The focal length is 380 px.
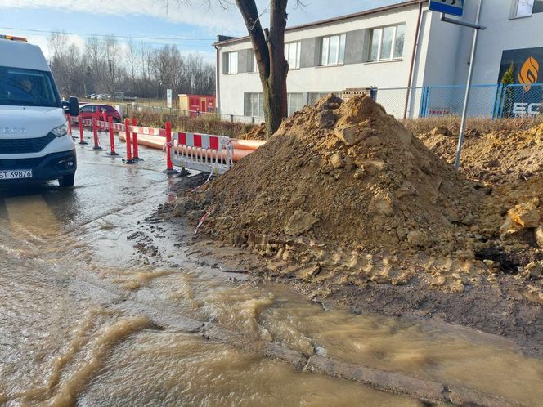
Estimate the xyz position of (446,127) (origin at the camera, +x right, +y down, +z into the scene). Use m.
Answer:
(5.24, -2.27, 11.41)

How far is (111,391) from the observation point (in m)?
2.66

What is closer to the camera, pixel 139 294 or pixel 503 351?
pixel 503 351

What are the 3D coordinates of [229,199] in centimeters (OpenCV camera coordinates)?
(-71, -6, 645)

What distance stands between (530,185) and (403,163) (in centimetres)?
205

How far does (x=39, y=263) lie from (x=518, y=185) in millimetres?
6963

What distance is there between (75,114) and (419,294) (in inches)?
334

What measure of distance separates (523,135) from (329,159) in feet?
21.7

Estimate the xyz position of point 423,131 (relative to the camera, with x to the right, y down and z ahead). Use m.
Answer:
(5.00, -2.36, 12.55)

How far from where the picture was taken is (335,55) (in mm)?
21969

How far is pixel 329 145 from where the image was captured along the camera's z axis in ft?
19.6

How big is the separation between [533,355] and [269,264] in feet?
8.91

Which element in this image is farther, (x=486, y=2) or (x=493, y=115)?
(x=486, y=2)

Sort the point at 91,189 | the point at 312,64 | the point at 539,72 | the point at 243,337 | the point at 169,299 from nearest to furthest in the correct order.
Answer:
the point at 243,337
the point at 169,299
the point at 91,189
the point at 539,72
the point at 312,64

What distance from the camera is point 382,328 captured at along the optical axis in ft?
11.2

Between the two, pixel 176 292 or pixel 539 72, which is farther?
pixel 539 72

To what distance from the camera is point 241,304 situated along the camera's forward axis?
378 cm

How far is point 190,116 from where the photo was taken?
2398cm

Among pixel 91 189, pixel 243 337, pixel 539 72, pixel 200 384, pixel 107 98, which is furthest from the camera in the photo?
pixel 107 98

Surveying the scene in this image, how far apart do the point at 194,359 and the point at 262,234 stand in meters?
2.46

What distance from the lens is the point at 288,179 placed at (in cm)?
596

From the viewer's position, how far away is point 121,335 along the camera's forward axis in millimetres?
3273

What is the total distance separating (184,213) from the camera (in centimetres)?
659
